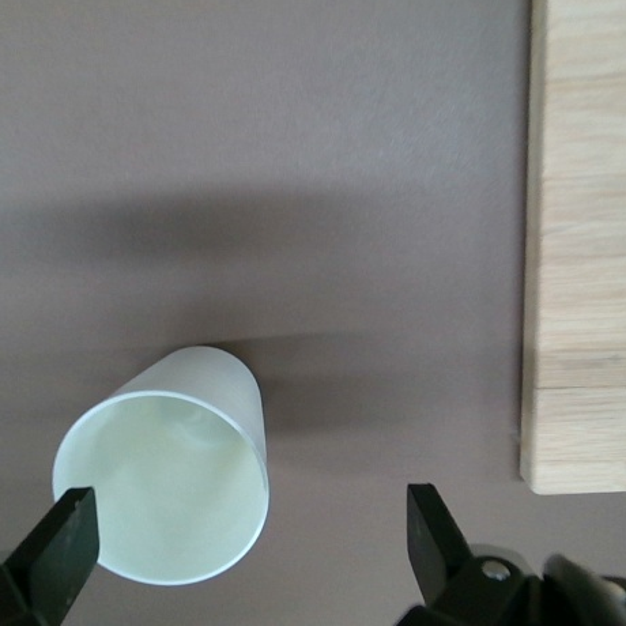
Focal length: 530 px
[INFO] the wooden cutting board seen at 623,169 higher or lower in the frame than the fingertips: higher
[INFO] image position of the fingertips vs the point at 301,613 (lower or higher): higher
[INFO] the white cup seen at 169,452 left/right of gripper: left
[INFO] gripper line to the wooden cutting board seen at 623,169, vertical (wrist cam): 10.7 centimetres up
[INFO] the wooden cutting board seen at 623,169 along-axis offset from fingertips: 6.2 centimetres
